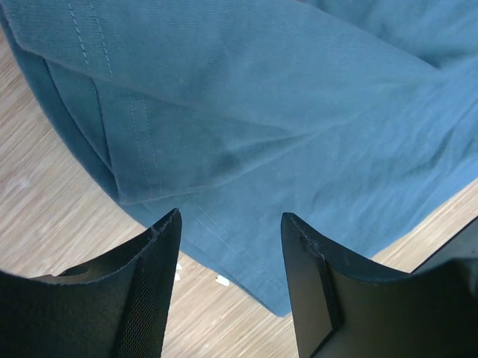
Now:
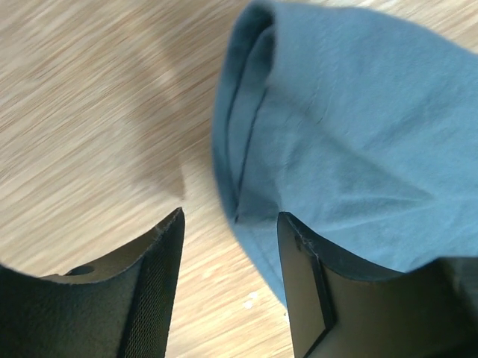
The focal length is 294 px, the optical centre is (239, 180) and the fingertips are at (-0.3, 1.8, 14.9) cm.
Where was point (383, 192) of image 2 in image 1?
[251, 137]
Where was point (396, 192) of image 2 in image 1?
[263, 134]
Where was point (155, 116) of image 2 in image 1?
out of view
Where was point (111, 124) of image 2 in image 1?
out of view
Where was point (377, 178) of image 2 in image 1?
[239, 125]
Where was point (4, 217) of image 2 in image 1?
out of view
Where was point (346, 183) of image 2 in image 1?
[215, 136]
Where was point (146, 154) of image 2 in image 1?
out of view
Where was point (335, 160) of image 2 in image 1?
[193, 116]
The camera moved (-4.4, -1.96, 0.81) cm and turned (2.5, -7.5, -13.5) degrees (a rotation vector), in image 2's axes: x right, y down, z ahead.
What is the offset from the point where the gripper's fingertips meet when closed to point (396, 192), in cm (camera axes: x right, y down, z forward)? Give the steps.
Match in image 1: (263, 134)
Lens distortion: small
Without the rotation = (263, 134) rotated by (-2.5, 7.5, 13.5) degrees = (311, 158)
Disparity in x = 311 - 396 = -85 px
Pixels from centre = 311 - 239 = 72 px
Depth = (focal length × move right - pixels from centre × move ahead) / disparity = (294 × (-4.4) - 72 × 0.81) / (-85) = (-1293.6 - 58.32) / (-85) = -1351.92 / (-85) = 15.9 cm
Right of the camera = (x - centre x) × depth / focal length = (396 - 239) × 15.9 / 294 = 8.5 cm
Down from the camera = (y - centre y) × depth / focal length = (192 - 180) × 15.9 / 294 = 0.6 cm
Offset = (right, down, depth) - fingertips = (8.5, 0.6, 15.9) - (-0.3, 1.8, 14.9) = (8.8, -1.2, 1.0) cm
Would closing now pinch that exact spot? no
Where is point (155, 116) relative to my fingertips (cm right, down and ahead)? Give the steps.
Match in image 1: out of view, so can't triangulate
Estimated depth ≈ 13.4 cm
Right of the camera = (x - centre x) × depth / focal length = (155 - 239) × 13.4 / 294 = -3.8 cm
Down from the camera = (y - centre y) × depth / focal length = (116 - 180) × 13.4 / 294 = -2.9 cm
Offset = (right, down, depth) - fingertips = (-3.8, -2.9, 13.4) - (-0.3, 1.8, 14.9) = (-3.5, -4.7, -1.5) cm
Would closing now pinch that exact spot? no
